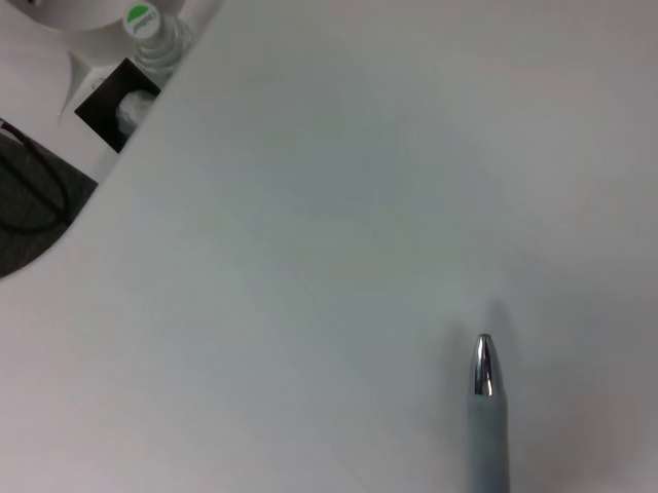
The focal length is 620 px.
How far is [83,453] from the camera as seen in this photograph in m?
0.193

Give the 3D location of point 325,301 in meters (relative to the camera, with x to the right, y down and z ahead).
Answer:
(-0.003, 0.017, 0.193)

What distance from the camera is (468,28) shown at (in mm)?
192

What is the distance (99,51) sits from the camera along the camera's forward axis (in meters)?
0.652

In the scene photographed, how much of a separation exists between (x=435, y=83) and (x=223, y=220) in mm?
78

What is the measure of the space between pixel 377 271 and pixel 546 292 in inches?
2.08

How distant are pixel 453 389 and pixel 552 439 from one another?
0.034 m

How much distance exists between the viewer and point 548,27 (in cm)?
19.3

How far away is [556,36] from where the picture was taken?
0.633 ft

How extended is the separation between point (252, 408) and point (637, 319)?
4.83 inches

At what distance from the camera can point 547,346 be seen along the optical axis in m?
0.195

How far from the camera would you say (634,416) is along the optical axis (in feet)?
0.643

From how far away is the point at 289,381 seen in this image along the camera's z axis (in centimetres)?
19.3

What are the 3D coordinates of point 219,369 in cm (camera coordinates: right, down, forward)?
(-3.6, 3.8, 19.3)

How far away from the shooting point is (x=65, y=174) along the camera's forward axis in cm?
102.0

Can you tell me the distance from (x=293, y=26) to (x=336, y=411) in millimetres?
119

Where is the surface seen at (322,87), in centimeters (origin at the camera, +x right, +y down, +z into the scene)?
(-0.4, -4.9, 19.2)

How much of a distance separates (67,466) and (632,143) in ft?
0.657
